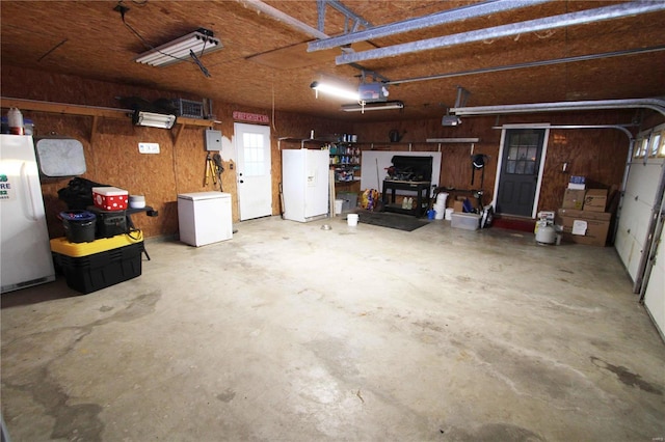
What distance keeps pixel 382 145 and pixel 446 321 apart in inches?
261

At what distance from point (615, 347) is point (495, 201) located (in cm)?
490

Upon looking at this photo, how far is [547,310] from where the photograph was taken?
296 centimetres

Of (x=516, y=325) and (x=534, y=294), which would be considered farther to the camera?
(x=534, y=294)

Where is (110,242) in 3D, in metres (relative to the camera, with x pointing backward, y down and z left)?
(-3.28, 0.24, 2.46)

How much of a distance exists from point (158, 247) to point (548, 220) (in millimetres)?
7013

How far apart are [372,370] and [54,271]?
3.78 m

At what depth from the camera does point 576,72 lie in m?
3.16

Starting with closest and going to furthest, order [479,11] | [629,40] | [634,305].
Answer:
[479,11], [629,40], [634,305]

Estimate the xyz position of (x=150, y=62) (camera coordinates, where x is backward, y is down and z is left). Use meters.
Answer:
(-3.05, -1.64, 1.89)

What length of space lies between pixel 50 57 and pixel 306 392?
4170mm

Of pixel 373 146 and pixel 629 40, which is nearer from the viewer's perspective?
pixel 629 40

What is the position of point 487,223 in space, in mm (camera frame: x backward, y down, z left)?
(-6488, 57, -3417)

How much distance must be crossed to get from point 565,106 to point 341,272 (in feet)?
11.8

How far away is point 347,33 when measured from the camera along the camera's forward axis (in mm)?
2018

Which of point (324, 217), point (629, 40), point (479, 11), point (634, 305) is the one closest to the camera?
point (479, 11)

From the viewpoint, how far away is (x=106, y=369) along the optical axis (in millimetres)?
2059

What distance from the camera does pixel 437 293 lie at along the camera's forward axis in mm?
3303

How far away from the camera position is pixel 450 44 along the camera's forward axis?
1.87m

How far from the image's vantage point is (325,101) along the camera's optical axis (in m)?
5.30

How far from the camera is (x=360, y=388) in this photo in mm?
1944

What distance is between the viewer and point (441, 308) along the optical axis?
117 inches

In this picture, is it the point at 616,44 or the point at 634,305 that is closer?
the point at 616,44
